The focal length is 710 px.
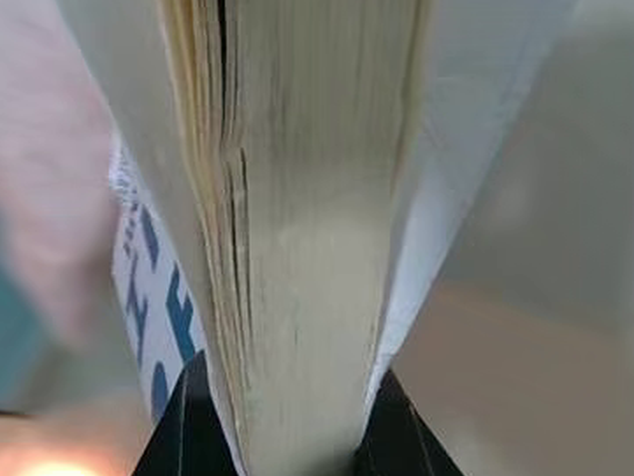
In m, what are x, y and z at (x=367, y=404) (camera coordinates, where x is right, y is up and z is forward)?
(0.005, -0.017, 0.072)

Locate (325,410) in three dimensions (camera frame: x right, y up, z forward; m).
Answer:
(0.001, -0.017, 0.071)

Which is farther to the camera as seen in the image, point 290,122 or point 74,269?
point 74,269

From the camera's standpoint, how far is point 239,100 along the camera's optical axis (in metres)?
0.064

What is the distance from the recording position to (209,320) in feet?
0.217

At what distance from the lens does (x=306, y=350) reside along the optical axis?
68 millimetres

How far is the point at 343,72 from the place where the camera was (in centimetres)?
6.5

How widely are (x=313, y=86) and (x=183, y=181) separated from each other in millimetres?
15

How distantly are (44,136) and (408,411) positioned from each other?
276mm

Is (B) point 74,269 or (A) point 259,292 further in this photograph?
(B) point 74,269

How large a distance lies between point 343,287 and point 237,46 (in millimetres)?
24

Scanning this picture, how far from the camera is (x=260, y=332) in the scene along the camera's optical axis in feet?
0.218

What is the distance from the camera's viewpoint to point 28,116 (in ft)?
1.014

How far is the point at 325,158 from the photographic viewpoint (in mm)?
65

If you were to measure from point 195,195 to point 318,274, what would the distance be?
0.044 feet

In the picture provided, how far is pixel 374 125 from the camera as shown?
66 millimetres

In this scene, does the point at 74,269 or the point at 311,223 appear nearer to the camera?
the point at 311,223

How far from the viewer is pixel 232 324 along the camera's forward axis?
66 millimetres

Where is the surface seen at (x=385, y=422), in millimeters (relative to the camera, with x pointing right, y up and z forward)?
(7, -20, 77)
